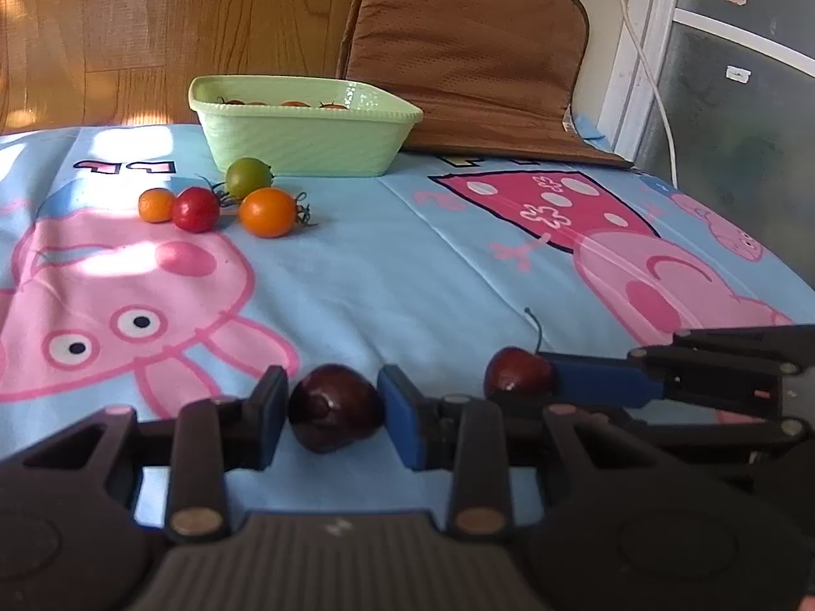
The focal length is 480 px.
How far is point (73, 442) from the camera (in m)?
0.079
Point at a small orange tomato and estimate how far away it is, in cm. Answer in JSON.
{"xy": [156, 202], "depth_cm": 25.3}
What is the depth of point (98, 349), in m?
0.170
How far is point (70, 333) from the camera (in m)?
0.174
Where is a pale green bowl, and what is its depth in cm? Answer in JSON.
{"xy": [357, 141], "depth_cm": 33.4}
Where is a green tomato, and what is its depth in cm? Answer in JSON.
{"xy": [246, 176], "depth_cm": 28.1}
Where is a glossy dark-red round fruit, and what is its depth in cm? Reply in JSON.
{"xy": [335, 409], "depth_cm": 13.7}
